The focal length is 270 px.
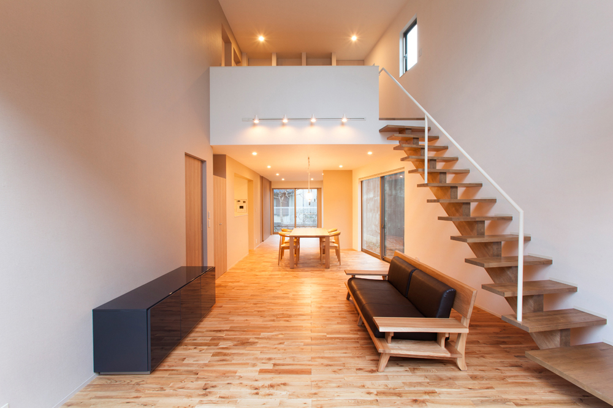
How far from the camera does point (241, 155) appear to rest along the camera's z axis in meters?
5.64

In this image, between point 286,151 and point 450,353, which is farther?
point 286,151

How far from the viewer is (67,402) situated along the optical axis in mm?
1903

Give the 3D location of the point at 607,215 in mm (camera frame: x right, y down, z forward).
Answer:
(2440, 92, 2186)

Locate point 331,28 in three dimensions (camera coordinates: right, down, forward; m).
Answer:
(0.59, -4.17, 6.40)

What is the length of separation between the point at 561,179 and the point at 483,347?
69.9 inches

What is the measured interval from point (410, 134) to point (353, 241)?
4653 millimetres

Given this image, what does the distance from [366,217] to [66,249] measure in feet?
22.7

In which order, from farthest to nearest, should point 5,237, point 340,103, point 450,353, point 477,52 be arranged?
point 340,103, point 477,52, point 450,353, point 5,237

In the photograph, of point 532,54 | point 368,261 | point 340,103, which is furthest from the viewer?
point 368,261

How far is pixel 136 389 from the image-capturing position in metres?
2.05

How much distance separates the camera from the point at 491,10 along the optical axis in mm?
3311

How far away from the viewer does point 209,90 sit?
15.3 ft

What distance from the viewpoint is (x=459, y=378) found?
2.20 m

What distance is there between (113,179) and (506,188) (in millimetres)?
4084

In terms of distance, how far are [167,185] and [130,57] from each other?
1.39m

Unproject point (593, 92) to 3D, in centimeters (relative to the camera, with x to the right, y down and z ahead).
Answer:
(243, -94, 228)

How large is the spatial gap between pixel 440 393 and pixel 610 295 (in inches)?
63.3

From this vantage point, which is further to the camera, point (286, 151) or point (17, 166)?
point (286, 151)

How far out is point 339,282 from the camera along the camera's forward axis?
491 centimetres

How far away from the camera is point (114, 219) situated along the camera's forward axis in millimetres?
2414

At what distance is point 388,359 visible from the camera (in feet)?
8.02
